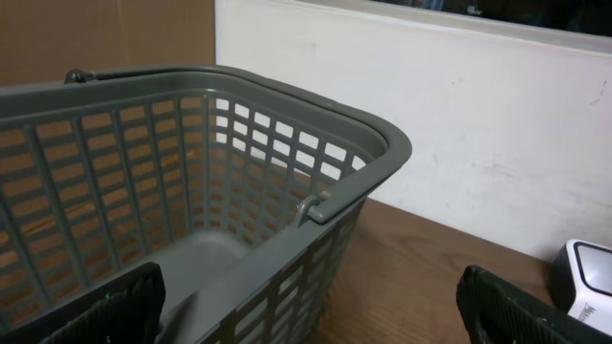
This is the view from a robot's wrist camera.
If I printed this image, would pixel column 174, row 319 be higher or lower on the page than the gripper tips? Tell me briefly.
In the image, pixel column 174, row 319 appears lower than the gripper tips.
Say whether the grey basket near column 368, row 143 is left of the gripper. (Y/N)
N
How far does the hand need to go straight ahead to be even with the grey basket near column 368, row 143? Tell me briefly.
Close to 19.6cm.
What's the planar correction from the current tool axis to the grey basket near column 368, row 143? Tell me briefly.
You'd move 5.6cm to the right and 2.9cm down.
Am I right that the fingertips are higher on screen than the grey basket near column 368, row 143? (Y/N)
N.
